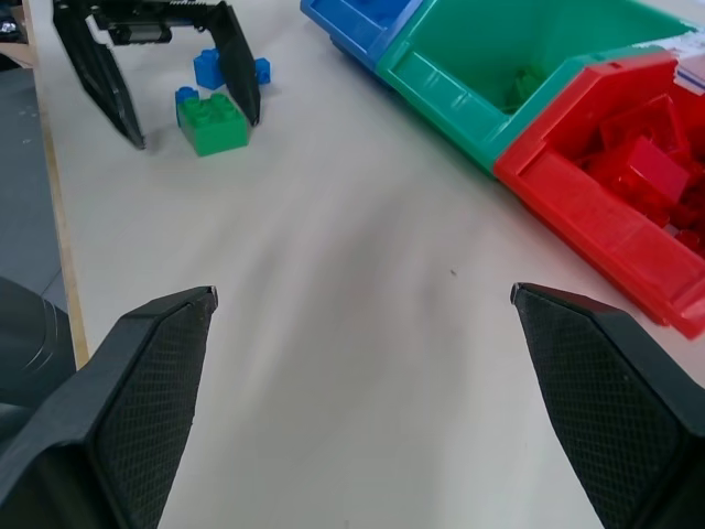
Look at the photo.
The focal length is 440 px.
[INFO] estimated depth of the spot at column 313, row 50: 0.364 m
[INFO] depth at the spot at column 381, row 142: 0.282 m
[INFO] lens-to-spot at column 609, row 412 distance: 0.068 m
[INFO] sensor-to-spot at column 626, row 348 distance: 0.067 m
